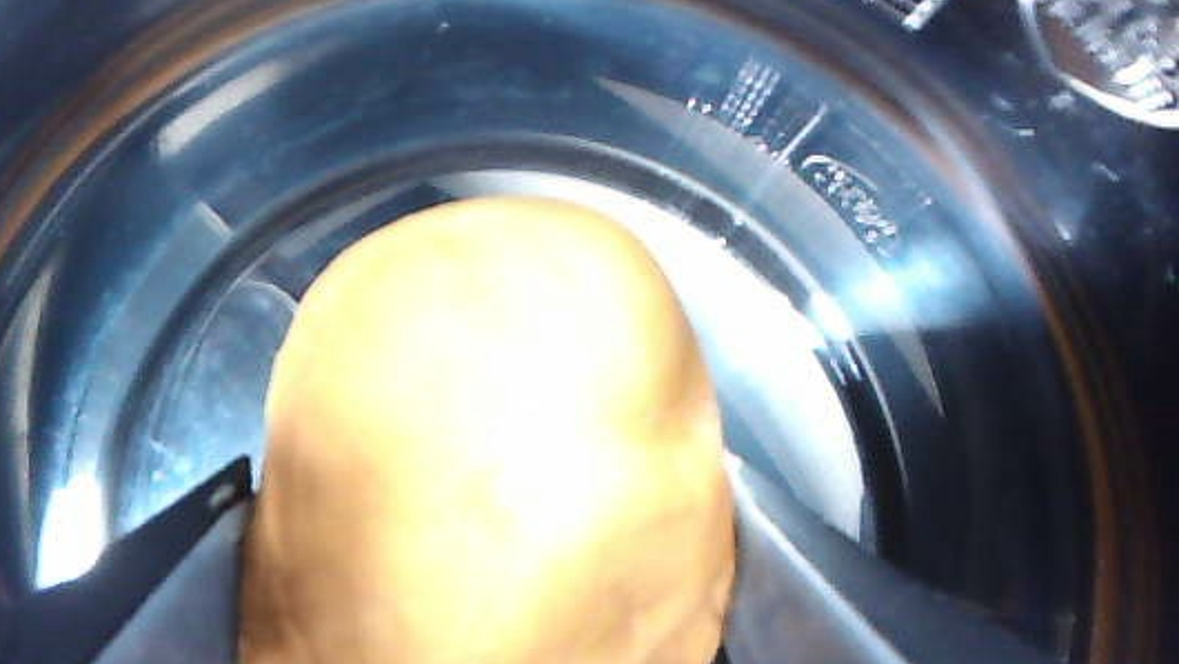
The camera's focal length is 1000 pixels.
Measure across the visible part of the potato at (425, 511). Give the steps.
Real size ≈ 5.3 cm
Opposite edges: (256, 511), (733, 511)
Size in the image = 733 - 256 = 477 px
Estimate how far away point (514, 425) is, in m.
0.098
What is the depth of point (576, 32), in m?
0.144
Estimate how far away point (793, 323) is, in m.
0.173
